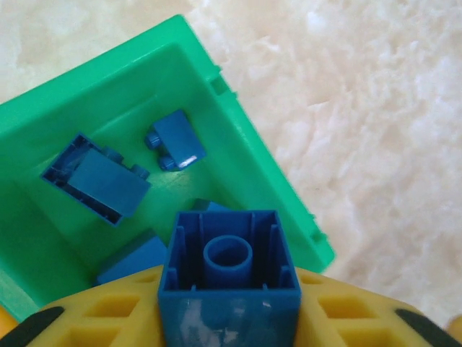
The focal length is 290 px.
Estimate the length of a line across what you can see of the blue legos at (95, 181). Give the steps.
Actual size ~ 3.3 cm
Edge pixels: (81, 203), (115, 152)
Size in pixels = sqrt((115 - 81)**2 + (203 - 152)**2) = 61 px
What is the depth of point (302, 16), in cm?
23.4
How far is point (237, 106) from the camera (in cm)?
13.3
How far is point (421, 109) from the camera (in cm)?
28.1
